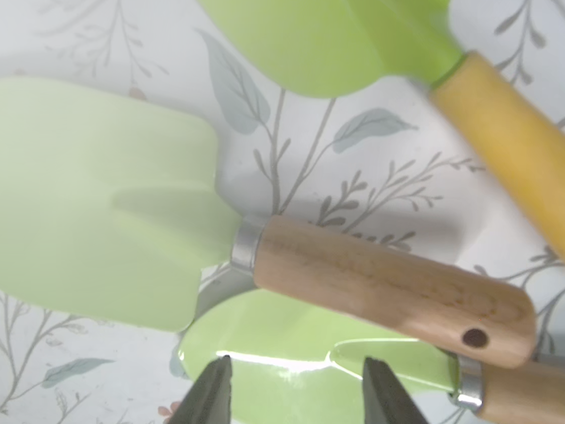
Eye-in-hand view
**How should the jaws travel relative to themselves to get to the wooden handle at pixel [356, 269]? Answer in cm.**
1.5 to the right / 2.4 up / 1.5 forward

